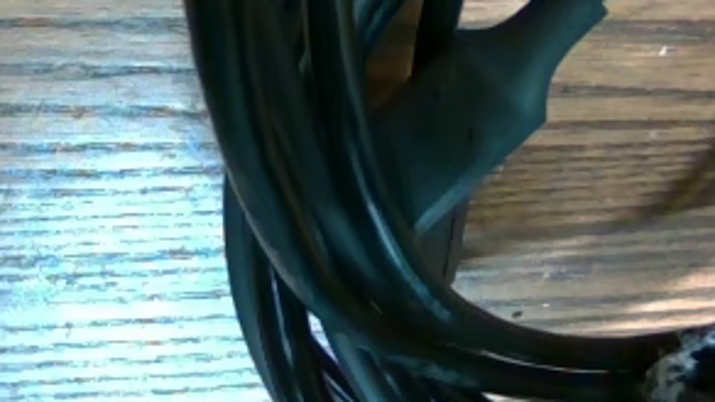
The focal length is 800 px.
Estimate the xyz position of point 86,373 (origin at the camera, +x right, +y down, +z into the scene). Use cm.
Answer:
(-4.5, 2.9, 13.0)

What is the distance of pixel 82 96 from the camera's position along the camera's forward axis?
0.343ft

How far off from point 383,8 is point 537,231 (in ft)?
0.173

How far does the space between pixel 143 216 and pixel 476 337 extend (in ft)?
0.165

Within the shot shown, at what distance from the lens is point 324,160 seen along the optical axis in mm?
93

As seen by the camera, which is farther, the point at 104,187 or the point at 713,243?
the point at 713,243

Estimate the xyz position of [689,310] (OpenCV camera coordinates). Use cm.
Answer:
(5.9, 1.9, 15.4)

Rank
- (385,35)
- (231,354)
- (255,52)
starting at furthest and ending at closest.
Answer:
1. (231,354)
2. (385,35)
3. (255,52)

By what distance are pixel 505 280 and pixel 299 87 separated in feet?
0.213

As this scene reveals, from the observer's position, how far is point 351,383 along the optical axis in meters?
0.111

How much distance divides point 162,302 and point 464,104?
59mm

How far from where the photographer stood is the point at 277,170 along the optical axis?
3.53 inches

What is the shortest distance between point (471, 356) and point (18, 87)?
0.070m

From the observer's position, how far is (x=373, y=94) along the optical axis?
0.367 feet

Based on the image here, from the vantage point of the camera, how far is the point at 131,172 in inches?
4.43

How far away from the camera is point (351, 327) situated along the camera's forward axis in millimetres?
101

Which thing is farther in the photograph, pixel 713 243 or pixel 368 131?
pixel 713 243

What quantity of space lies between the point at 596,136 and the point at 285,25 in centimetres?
6.1

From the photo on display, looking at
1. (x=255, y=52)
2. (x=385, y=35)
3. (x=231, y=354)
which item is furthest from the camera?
(x=231, y=354)

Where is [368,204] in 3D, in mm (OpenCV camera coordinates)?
(1, 0, 97)

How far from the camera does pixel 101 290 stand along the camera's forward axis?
12.2cm

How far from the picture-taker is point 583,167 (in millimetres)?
131

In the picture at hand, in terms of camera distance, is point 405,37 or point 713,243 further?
point 713,243
